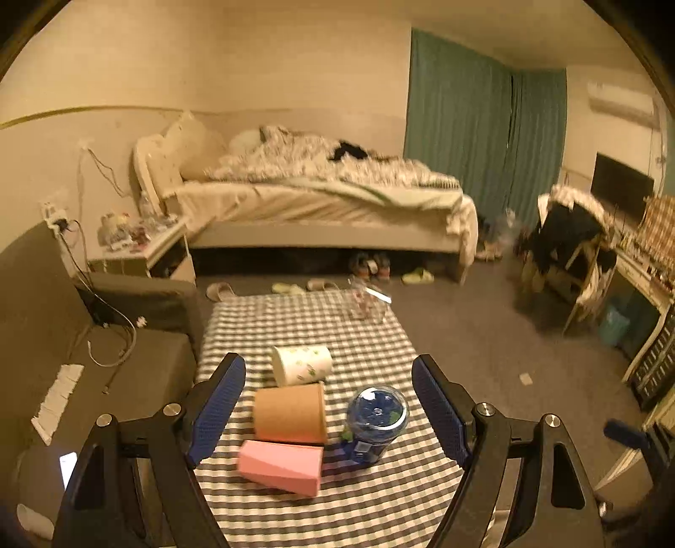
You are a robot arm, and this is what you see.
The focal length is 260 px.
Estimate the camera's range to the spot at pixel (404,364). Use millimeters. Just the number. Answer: 443
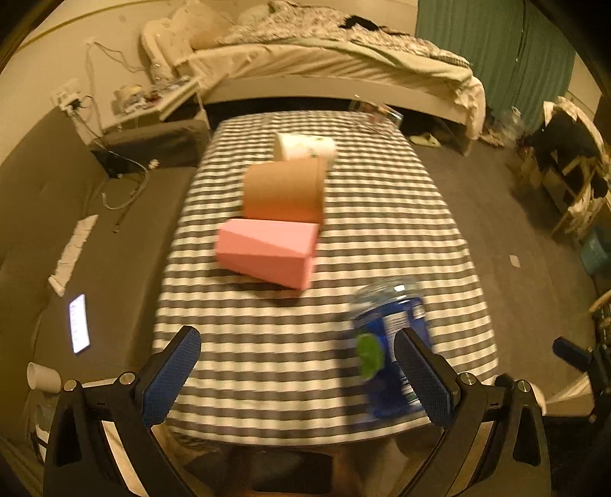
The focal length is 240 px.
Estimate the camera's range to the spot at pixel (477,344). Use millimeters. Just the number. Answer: 199
